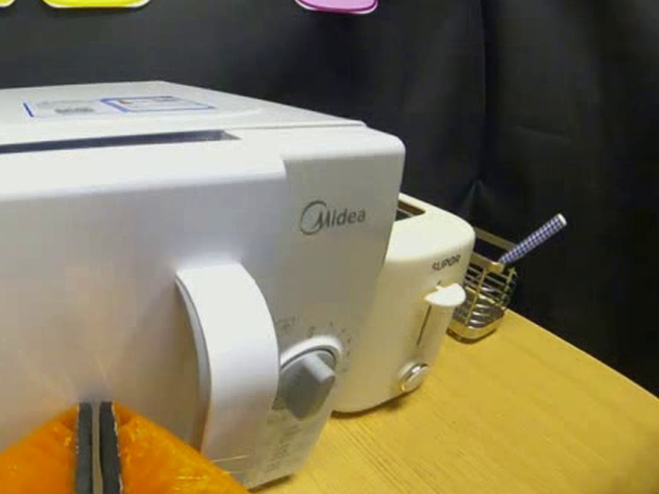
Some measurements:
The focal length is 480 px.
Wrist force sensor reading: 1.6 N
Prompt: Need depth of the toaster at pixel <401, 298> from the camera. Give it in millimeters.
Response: 292 millimeters

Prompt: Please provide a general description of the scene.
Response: A large, pale Midea appliance with a curved handle and a dial stands in the foreground, with a smaller cream Supor toaster beside it. Behind them is a metal wire basket holding a patterned stick-like object, set against a dark backdrop. An orange object and two dark gripper fingers are visible at the lower left.

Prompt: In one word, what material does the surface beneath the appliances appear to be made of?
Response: Wood

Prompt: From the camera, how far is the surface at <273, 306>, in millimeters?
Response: 168 millimeters

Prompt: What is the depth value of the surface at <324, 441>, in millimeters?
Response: 313 millimeters

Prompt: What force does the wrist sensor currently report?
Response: It reports 1.6 N.

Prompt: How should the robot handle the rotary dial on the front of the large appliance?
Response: It should grip the dial lightly by its raised ridge and turn it slowly without pulling it outward.

